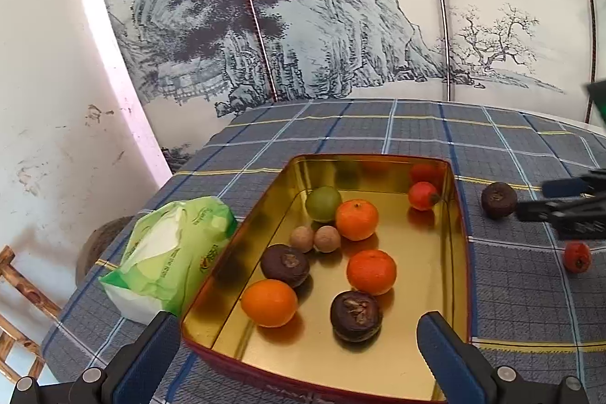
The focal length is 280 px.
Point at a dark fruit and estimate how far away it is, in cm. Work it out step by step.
Location: (283, 263)
Endpoints: (261, 256), (308, 272)
Span in pixels = √((308 - 261)² + (272 - 256)²) = 50 px
Real span ≈ 4.0 cm
Distance = focal length × real span / span in pixels = 280 × 4.0 / 50 = 22.4 cm
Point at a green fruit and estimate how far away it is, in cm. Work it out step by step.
Location: (322, 203)
Endpoints: (315, 220), (330, 186)
Span in pixels = √((330 - 315)² + (220 - 186)²) = 37 px
Real span ≈ 3.7 cm
Distance = focal length × real span / span in pixels = 280 × 3.7 / 37 = 28.0 cm
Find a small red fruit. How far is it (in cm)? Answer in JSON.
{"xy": [424, 196], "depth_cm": 25.9}
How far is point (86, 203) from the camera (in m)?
0.735
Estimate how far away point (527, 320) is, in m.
0.159
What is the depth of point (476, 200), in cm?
27.2
